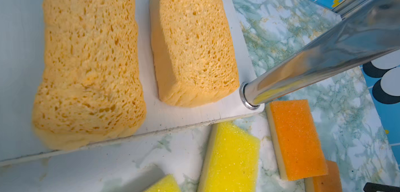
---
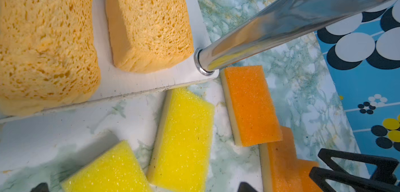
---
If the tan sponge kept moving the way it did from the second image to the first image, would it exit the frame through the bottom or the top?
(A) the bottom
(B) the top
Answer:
(A)
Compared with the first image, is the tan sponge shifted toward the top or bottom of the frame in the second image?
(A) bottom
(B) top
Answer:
(B)
